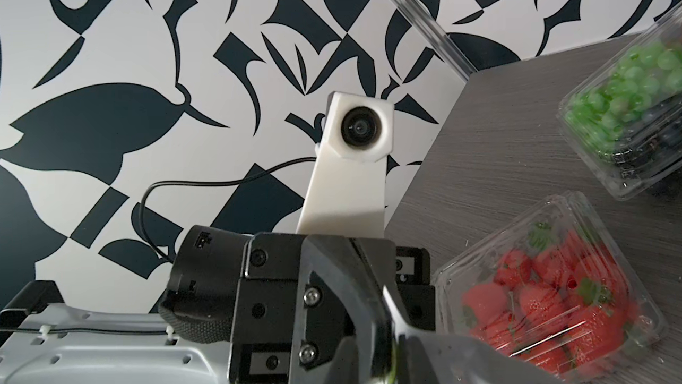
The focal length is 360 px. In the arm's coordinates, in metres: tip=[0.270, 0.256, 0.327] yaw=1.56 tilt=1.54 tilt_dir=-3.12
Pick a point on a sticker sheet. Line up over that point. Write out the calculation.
Sticker sheet: pixel (478, 372)
Spot straight below the gripper: below the image
Offset right in the image ≈ 0.023 m
Offset up in the image ≈ -0.013 m (measured in the arm's xy plane; from this camera angle, the point appears above the landing spot)
Image right, in the arm's axes = (cos(yaw), sin(yaw)) = (cos(1.56), sin(1.56)) = (0.011, 1.000)
Image up, in the arm's axes = (-sin(yaw), cos(yaw)) = (-1.000, 0.011)
Move = offset right × image right + offset up × image up = 0.023 × (0.011, 1.000) + (-0.013) × (-1.000, 0.011) = (0.013, 0.023) m
Goal = tip + move = (0.270, 0.256) + (0.013, 0.023) = (0.283, 0.279) m
Length of the move = √(0.013² + 0.023²) = 0.026 m
Already lined up (within 0.02 m)? 0.026 ≥ 0.02, so no
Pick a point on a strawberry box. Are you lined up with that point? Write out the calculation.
Strawberry box: pixel (550, 312)
Spot straight below the gripper: below the image
Offset right in the image ≈ -0.037 m
Offset up in the image ≈ 0.163 m
Image right, in the arm's axes = (cos(yaw), sin(yaw)) = (cos(1.56), sin(1.56)) = (0.011, 1.000)
Image up, in the arm's axes = (-sin(yaw), cos(yaw)) = (-1.000, 0.011)
Move = offset right × image right + offset up × image up = -0.037 × (0.011, 1.000) + 0.163 × (-1.000, 0.011) = (-0.163, -0.035) m
Goal = tip + move = (0.270, 0.256) + (-0.163, -0.035) = (0.107, 0.221) m
Length of the move = √((-0.163)² + (-0.035)²) = 0.167 m
Lined up (within 0.02 m)? 0.167 ≥ 0.02, so no
